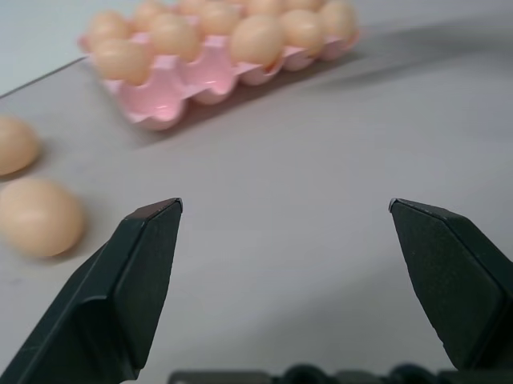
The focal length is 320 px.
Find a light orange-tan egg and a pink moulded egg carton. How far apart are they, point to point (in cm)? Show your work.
Light orange-tan egg: at (120, 59), depth ≈ 23.1 cm
Pink moulded egg carton: at (154, 106), depth ≈ 24.0 cm
Gap in the image plane ≈ 4.0 cm
Depth gap = 24.0 − 23.1 = 0.9 cm
Straight-line distance = √(gap in the image plane² + depth gap²) = √(4.0² + 0.9²) = 4.1 cm
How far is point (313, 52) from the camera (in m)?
0.27
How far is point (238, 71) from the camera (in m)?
0.24
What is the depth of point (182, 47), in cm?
25.0
